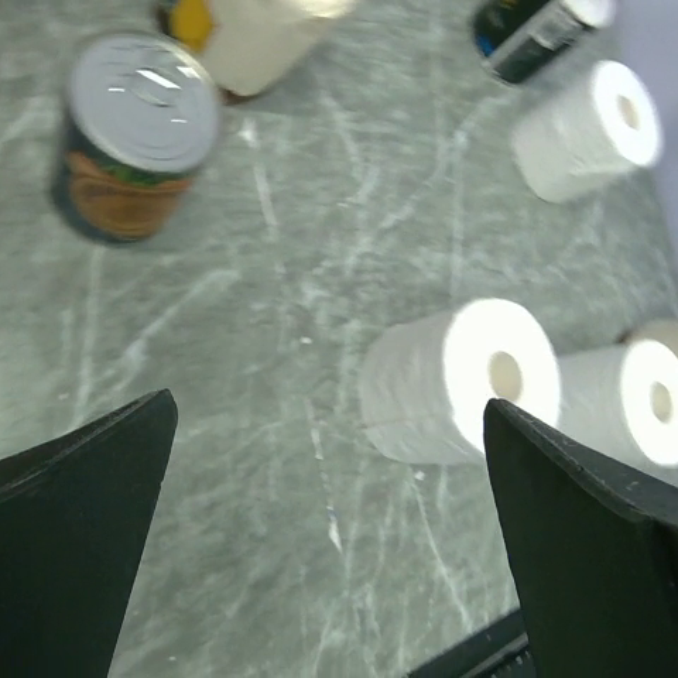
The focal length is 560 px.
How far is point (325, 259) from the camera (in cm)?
43.3
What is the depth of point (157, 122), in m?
0.263
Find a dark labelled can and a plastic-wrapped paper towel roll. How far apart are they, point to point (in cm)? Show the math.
Dark labelled can: pixel (521, 36), depth ≈ 55.1 cm
Plastic-wrapped paper towel roll: pixel (432, 370), depth ≈ 35.1 cm
Difference in the image plane ≈ 34.8 cm
Depth difference = 55.1 - 35.1 = 20.0 cm
Straight-line distance = √(difference in the image plane² + depth difference²) = √(34.8² + 20.0²) = 40.1 cm
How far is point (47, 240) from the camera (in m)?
0.326
